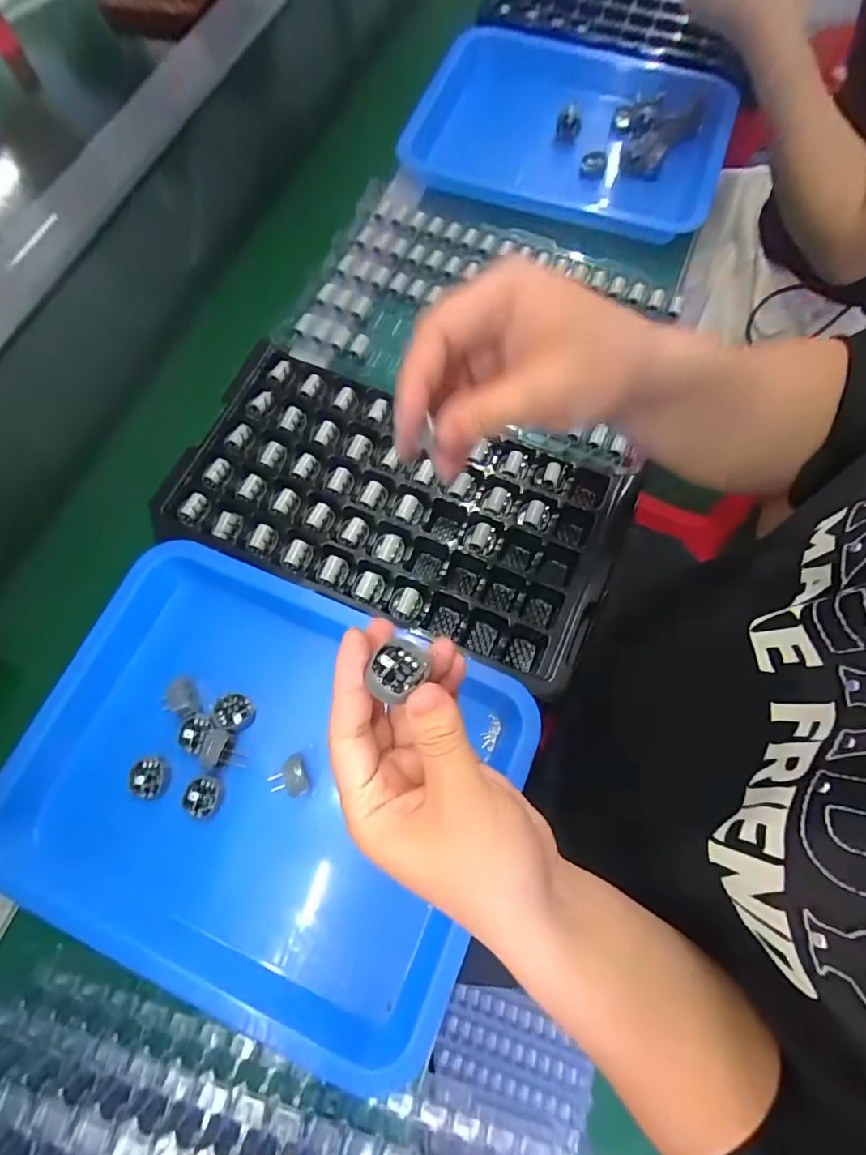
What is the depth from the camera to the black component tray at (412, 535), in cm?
41.4
